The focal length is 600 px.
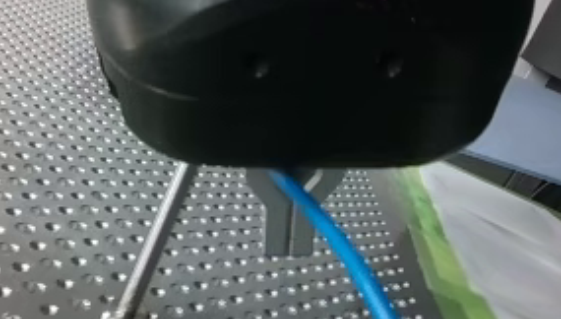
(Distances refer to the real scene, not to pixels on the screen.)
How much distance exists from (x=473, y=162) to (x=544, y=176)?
10.3 centimetres

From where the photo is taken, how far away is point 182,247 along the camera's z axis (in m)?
0.33

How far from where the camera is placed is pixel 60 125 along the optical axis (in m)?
0.41

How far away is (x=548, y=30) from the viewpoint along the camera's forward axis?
4.731 ft

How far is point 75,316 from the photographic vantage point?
0.793ft

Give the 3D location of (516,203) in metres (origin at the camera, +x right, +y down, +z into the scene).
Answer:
(0.325, 0.062, 0.847)

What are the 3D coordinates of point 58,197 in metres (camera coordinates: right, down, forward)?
(-0.122, 0.021, 0.322)

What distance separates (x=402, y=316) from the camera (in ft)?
1.23

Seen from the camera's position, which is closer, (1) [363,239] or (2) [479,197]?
(1) [363,239]

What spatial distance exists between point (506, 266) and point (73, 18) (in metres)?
0.52

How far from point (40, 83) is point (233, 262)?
227 millimetres

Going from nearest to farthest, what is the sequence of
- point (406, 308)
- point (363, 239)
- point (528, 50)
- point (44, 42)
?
point (406, 308) → point (363, 239) → point (44, 42) → point (528, 50)

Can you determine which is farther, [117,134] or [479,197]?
[479,197]

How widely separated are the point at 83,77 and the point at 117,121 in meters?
0.08

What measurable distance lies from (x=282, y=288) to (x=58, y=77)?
0.888 feet

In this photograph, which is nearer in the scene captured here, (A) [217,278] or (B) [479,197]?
(A) [217,278]

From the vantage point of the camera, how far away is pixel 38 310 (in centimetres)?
23.5

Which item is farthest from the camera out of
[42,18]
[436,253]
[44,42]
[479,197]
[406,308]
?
[479,197]

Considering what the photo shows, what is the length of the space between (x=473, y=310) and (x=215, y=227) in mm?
199

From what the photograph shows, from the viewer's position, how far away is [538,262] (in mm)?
684

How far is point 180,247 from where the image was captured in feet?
1.08

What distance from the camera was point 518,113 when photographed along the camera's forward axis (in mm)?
1159

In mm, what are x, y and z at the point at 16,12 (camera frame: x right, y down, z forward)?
(-261, -145, 594)
